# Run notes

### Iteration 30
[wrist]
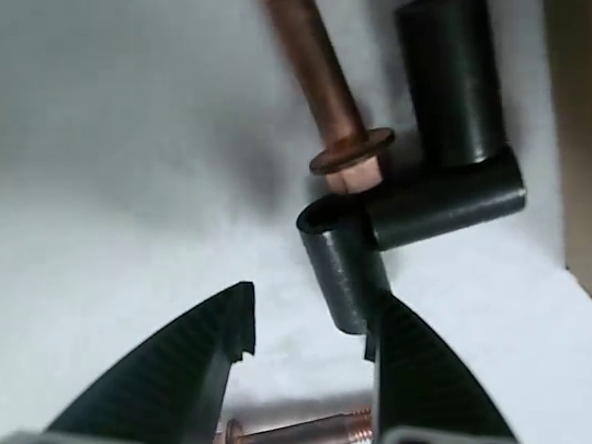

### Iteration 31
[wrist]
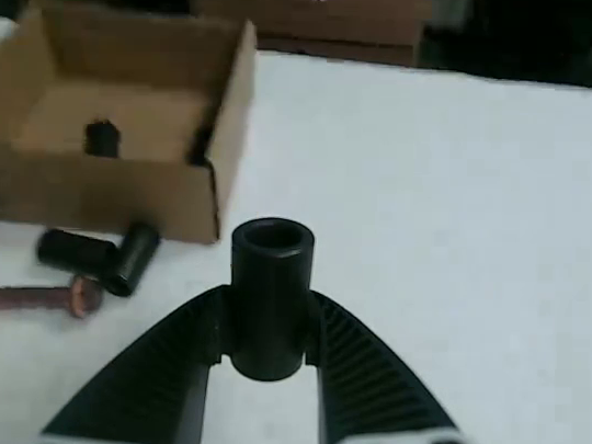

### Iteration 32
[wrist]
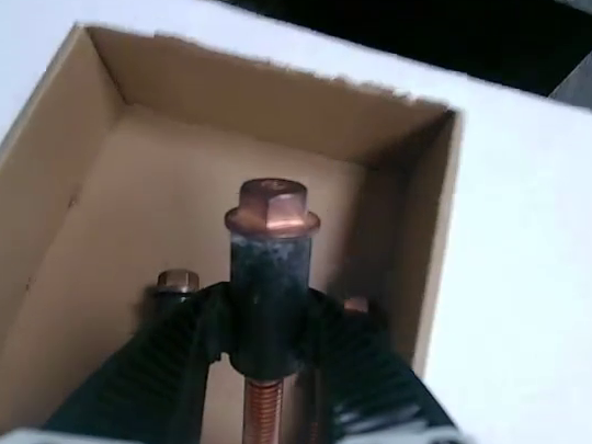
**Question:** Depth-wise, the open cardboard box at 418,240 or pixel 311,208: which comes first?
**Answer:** the open cardboard box at 418,240

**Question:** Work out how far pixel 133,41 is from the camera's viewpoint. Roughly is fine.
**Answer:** 19 centimetres

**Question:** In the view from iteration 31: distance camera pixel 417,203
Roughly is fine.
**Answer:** 30 centimetres

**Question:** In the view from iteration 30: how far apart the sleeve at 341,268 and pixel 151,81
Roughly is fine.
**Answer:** 6 centimetres

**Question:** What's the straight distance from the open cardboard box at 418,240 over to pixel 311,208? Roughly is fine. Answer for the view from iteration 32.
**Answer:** 6 centimetres

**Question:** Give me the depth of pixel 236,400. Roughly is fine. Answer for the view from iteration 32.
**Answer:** 18 centimetres

